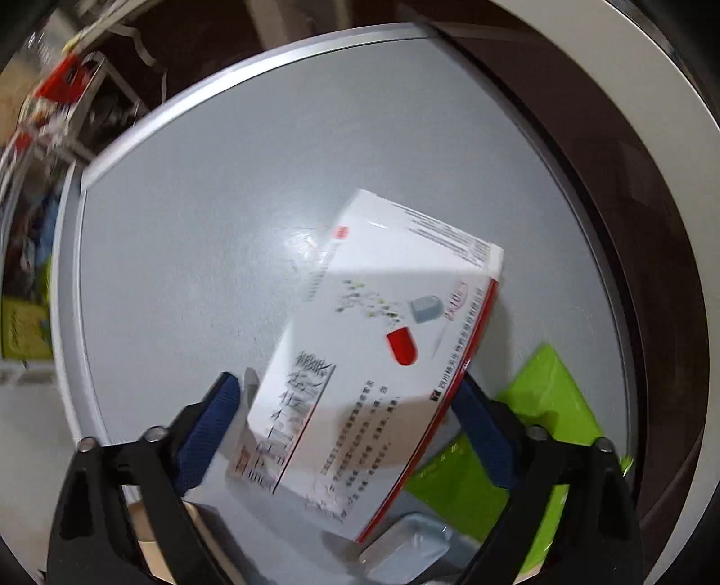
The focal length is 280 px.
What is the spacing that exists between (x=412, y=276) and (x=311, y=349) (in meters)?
0.042

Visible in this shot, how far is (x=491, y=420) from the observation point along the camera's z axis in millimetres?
71

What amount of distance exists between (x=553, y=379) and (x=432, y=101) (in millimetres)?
160

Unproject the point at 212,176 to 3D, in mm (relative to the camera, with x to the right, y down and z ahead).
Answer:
(-74, -70, 128)

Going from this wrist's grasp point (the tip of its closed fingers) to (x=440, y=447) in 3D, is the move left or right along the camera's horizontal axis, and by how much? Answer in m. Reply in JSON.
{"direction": "right", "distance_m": 0.039}

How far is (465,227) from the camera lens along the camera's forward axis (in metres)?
0.112

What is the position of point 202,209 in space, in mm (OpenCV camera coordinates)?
(-75, -49, 125)

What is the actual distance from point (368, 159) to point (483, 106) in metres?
0.087

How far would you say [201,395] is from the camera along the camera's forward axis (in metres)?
0.113

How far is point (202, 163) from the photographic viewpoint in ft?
0.426

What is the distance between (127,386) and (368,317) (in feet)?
0.469

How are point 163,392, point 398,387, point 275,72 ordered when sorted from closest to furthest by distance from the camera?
point 398,387 → point 163,392 → point 275,72

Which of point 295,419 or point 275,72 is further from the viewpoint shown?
point 275,72

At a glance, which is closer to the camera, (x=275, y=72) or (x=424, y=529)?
(x=424, y=529)

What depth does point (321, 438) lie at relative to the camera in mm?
85

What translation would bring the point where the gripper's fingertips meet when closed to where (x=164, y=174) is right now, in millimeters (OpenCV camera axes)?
(-116, -118, 4)

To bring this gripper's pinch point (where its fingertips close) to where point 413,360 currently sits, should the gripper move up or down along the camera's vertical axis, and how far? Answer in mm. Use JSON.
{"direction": "up", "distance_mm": 18}

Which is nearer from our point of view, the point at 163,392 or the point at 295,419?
the point at 295,419

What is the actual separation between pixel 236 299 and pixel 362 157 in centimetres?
8.9

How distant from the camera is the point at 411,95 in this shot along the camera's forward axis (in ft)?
0.408

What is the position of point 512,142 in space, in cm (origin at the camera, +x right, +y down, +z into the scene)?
(9.3, -9.1, 11.6)

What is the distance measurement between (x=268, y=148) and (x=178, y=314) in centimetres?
9.7

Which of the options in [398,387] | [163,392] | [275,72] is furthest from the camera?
[275,72]

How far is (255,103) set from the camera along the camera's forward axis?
0.437 feet

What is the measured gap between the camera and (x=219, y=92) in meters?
0.139

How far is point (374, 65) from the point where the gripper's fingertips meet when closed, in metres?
0.192

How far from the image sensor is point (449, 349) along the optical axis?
0.085 m
